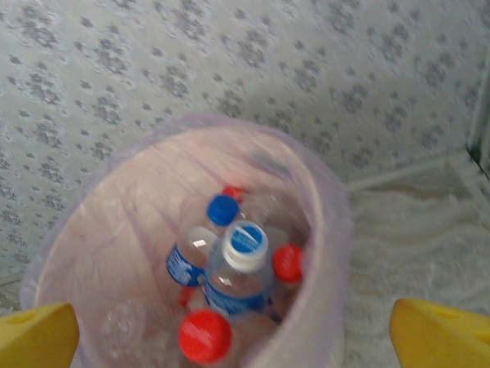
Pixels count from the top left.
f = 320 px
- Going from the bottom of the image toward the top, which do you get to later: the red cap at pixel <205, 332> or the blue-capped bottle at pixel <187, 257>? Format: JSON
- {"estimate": "the blue-capped bottle"}
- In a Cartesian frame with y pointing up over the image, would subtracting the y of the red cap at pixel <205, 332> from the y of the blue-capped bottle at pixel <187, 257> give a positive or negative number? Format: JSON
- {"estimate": "positive"}
